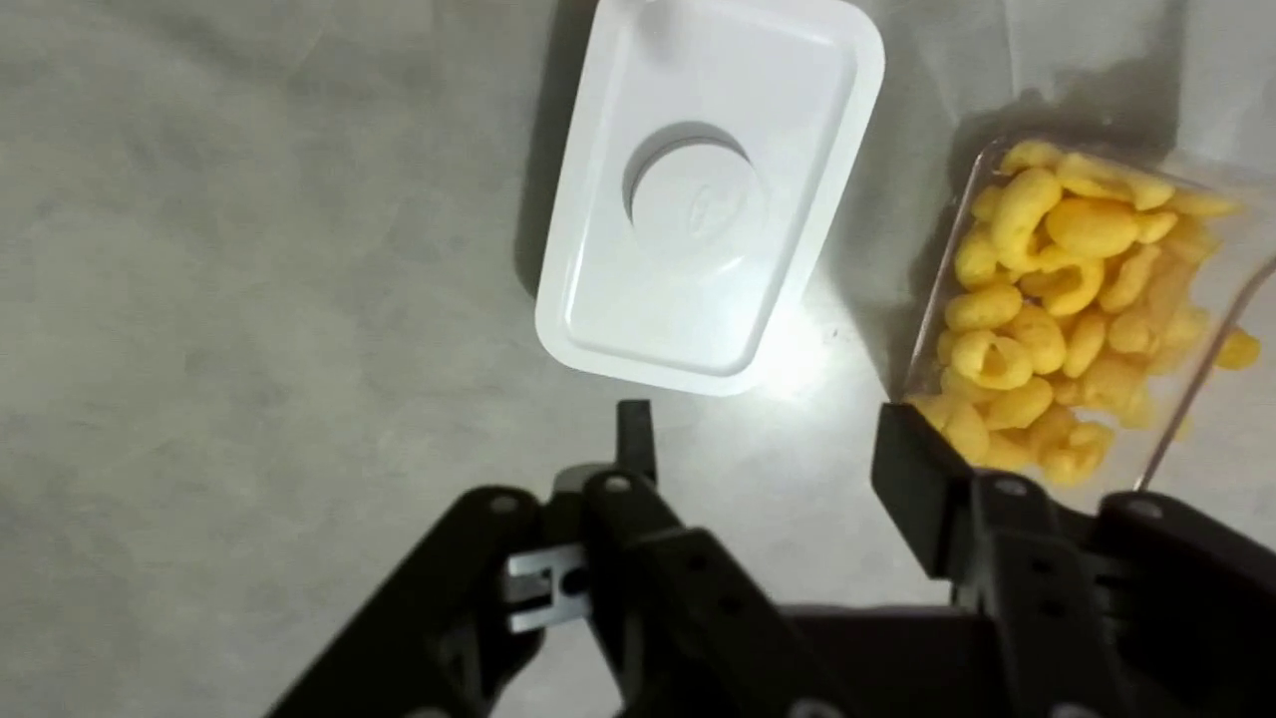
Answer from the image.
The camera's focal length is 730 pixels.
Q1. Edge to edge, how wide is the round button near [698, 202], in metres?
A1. About 0.057 metres

